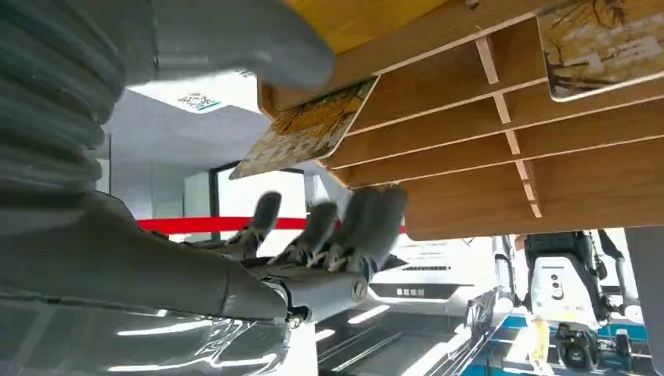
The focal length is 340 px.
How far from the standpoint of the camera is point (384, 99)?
6.82 inches

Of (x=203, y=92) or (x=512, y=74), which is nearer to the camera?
(x=512, y=74)

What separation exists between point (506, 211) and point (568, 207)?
0.039m

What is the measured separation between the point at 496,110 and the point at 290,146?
0.102 meters

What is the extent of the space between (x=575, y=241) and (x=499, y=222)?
202.8cm

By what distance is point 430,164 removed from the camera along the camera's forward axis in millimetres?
206

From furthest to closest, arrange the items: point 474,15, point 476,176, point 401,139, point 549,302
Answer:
point 549,302, point 476,176, point 401,139, point 474,15

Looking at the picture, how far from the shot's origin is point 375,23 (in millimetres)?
149

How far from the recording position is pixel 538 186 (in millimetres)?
239

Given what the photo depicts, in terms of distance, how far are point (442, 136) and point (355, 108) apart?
64mm

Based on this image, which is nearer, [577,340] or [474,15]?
[474,15]

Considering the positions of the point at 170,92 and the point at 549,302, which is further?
the point at 549,302

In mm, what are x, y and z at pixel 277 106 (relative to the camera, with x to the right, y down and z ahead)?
(-29, -45, 178)

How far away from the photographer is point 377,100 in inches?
6.90

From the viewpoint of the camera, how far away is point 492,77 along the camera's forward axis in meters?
0.138

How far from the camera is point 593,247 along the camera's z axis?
188.8 centimetres

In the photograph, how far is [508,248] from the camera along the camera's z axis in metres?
2.154

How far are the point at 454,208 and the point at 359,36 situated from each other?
0.165 m

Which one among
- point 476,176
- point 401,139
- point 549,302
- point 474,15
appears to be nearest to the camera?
point 474,15

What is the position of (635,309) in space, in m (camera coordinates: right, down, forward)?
(1.543, 0.602, 1.707)

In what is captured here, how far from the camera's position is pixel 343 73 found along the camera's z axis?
15.6 centimetres

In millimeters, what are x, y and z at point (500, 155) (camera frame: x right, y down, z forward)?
(92, -19, 184)
